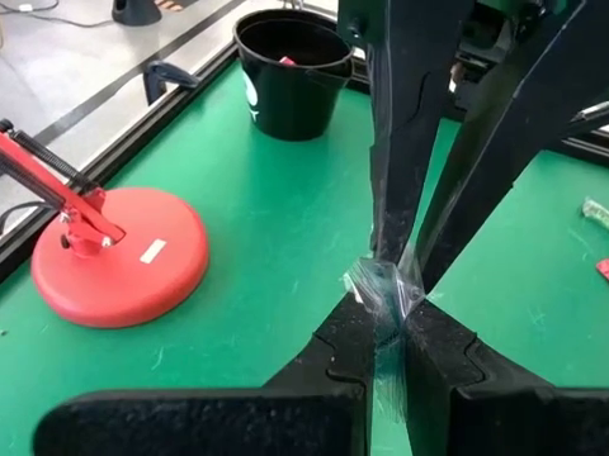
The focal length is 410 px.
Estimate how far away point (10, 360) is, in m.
0.32
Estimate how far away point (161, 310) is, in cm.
35.9
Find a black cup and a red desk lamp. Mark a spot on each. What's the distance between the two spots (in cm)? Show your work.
Black cup: pixel (294, 74), depth ≈ 46.1 cm
Red desk lamp: pixel (121, 259), depth ≈ 36.1 cm
Offset in the image plane ≈ 24.7 cm
Depth offset = 46.1 - 36.1 = 10.0 cm
Distance = √(offset in the image plane² + depth offset²) = √(24.7² + 10.0²) = 26.6 cm
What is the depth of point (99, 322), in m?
0.34
